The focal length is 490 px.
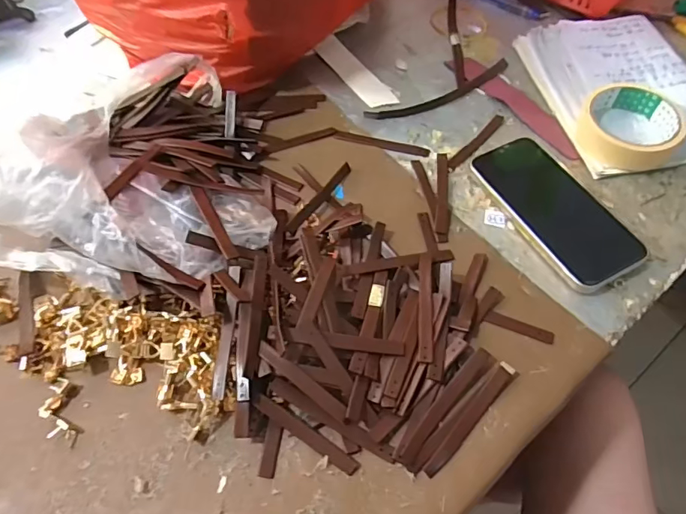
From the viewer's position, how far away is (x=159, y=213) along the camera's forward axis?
1.256ft

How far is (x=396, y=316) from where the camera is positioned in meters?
0.368

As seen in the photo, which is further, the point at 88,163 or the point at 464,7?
the point at 464,7

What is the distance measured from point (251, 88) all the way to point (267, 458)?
36.2 centimetres

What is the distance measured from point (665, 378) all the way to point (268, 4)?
1.145 metres

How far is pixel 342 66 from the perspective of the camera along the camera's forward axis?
0.551m

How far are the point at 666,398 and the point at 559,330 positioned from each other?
37.06 inches

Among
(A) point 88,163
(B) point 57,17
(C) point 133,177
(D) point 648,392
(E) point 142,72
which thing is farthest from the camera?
(D) point 648,392

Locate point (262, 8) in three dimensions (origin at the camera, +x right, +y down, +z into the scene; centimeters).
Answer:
(-7.4, -22.9, 45.2)

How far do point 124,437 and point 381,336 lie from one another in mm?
190

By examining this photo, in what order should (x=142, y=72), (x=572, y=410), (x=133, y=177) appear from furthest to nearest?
(x=572, y=410)
(x=142, y=72)
(x=133, y=177)

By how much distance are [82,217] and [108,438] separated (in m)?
0.153

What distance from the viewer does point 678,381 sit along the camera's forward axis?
1096 mm

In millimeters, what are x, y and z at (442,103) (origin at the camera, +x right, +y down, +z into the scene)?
(106, -163, 517)

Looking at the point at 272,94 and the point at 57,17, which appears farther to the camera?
the point at 57,17

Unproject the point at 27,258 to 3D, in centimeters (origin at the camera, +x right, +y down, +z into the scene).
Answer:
(-24.0, 0.1, 37.5)

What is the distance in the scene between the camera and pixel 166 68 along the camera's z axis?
1.483ft

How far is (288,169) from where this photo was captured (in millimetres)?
468

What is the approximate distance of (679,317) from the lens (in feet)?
3.798

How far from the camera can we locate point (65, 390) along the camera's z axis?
13.81 inches

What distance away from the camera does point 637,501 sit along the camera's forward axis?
45.7cm

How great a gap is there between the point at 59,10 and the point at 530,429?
0.706m

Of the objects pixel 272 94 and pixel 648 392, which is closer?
pixel 272 94
